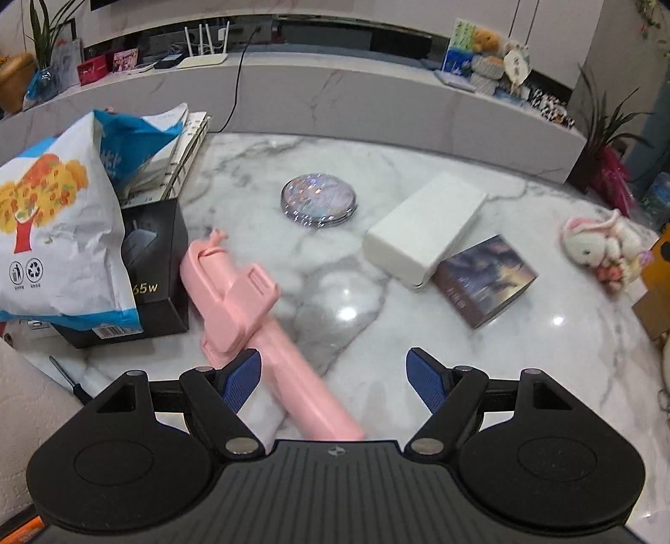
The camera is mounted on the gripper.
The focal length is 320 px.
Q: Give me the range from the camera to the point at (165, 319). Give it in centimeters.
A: Its depth is about 18.8 cm.
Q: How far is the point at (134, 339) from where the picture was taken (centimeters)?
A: Its depth is about 19.6 cm.
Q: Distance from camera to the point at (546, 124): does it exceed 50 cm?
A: yes
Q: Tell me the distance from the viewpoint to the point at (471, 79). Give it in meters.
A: Roughly 1.106 m from the viewpoint.
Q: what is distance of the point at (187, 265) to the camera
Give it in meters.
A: It's 0.197 m away.
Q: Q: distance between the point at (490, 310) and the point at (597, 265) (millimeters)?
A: ~205 mm
